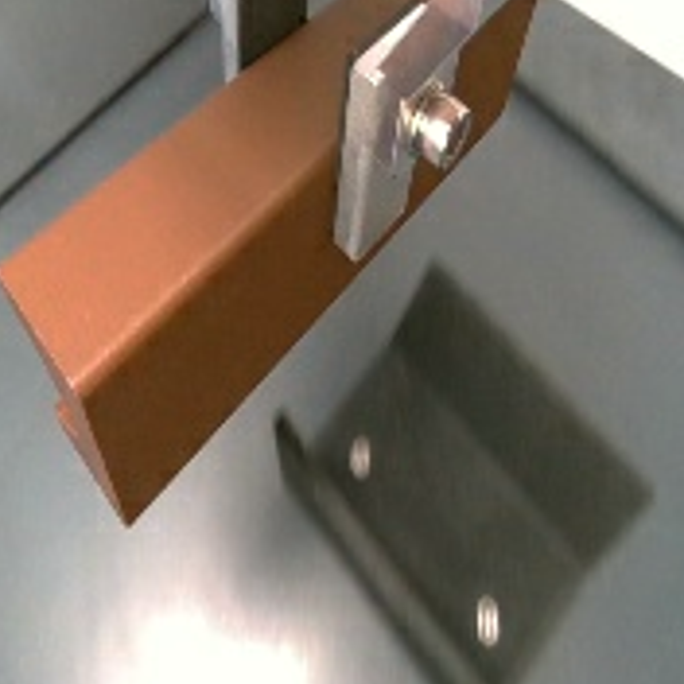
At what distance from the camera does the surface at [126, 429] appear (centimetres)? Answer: 12.0 centimetres.
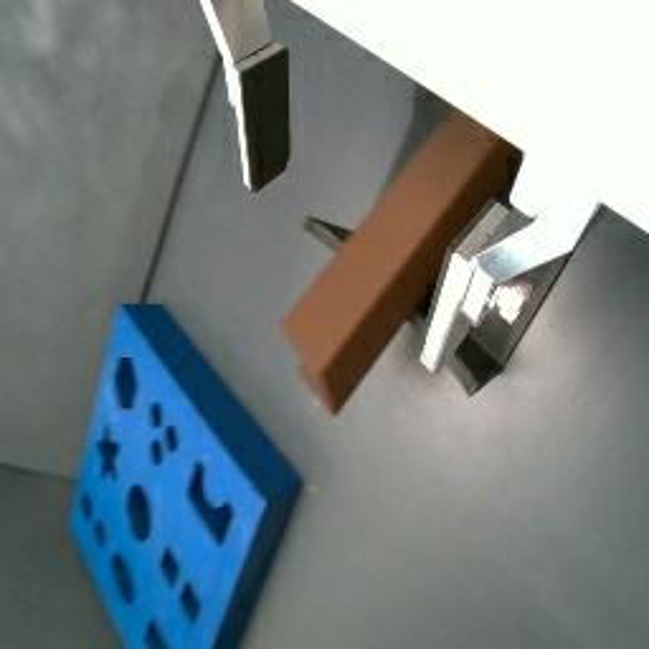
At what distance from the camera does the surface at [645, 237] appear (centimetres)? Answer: 20.8 centimetres.
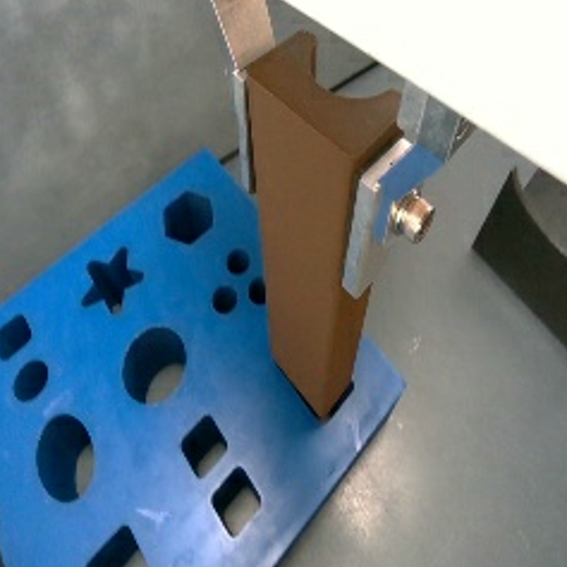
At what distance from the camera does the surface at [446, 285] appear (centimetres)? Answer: 33.5 centimetres.
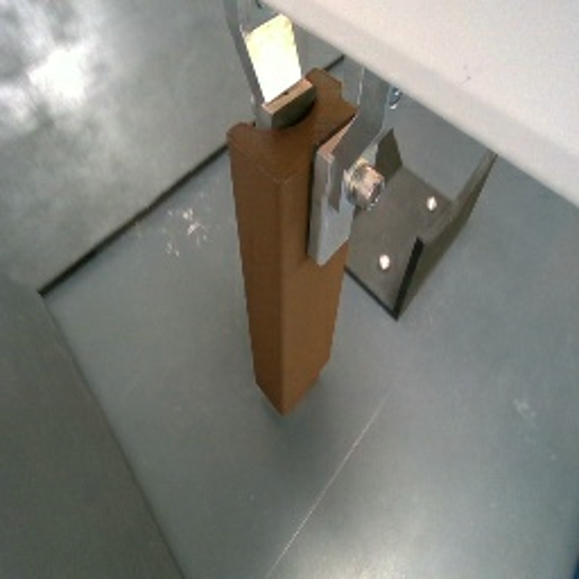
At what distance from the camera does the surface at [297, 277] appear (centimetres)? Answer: 15.2 centimetres.
